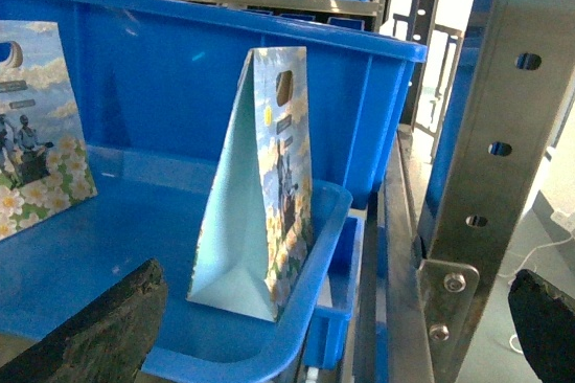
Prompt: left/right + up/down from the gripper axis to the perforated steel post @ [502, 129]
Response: Move the gripper 9.9 centimeters to the right and 2.1 centimeters down.

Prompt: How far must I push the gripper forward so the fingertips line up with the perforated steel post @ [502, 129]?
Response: Looks like 14.1 centimeters.

